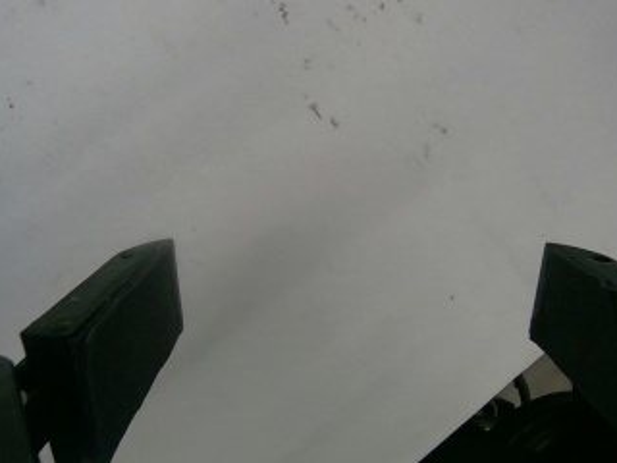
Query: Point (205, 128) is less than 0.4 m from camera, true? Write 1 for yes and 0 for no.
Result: 1
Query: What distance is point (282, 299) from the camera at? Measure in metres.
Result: About 0.187 m
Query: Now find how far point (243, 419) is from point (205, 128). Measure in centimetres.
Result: About 12.9 cm
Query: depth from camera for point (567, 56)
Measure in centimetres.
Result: About 20.7 cm
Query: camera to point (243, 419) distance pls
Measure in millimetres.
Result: About 185 mm
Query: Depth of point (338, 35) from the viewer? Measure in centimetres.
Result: About 18.8 cm
